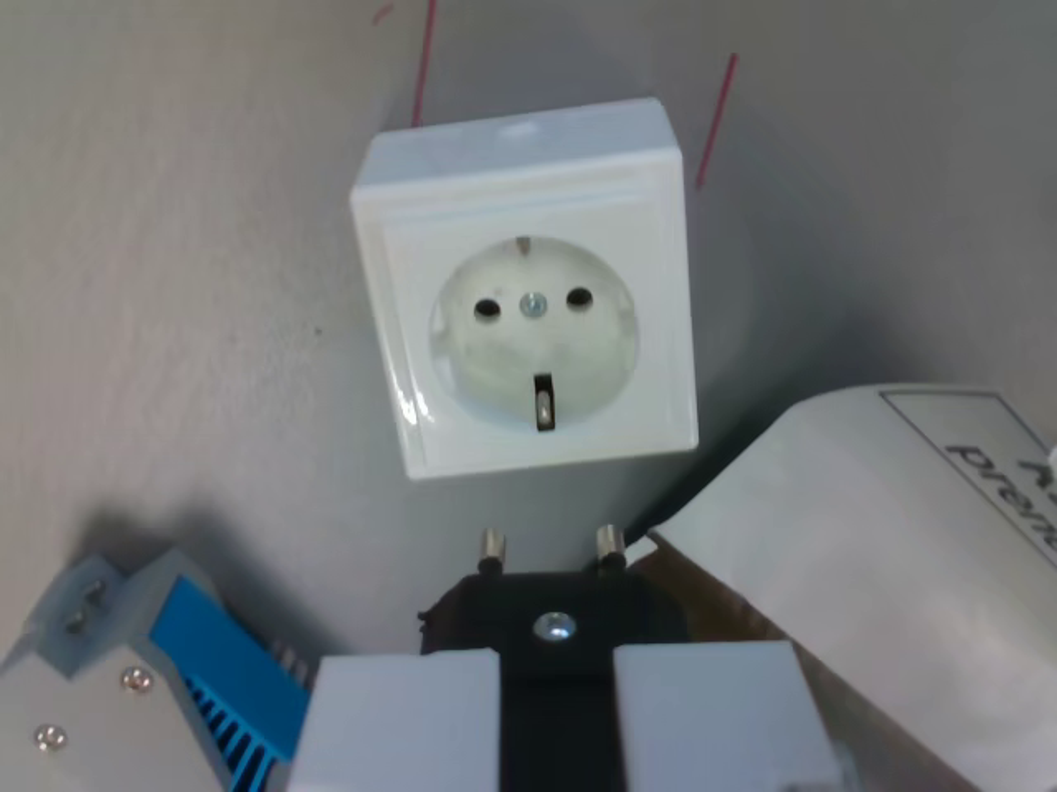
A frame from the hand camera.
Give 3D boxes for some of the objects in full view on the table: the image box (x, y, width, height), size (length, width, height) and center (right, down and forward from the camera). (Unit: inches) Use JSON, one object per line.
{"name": "white power socket", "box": [352, 99, 345, 379], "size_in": [2.4, 2.3, 2.0], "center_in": [0.0, -1.0, 8.3]}

